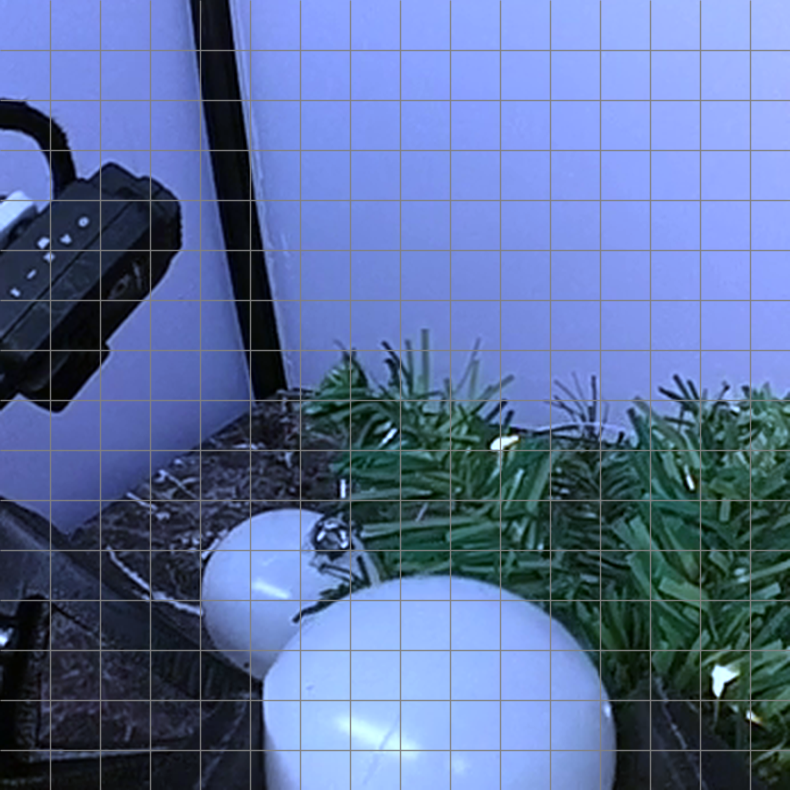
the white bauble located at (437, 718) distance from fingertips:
0.8 in.
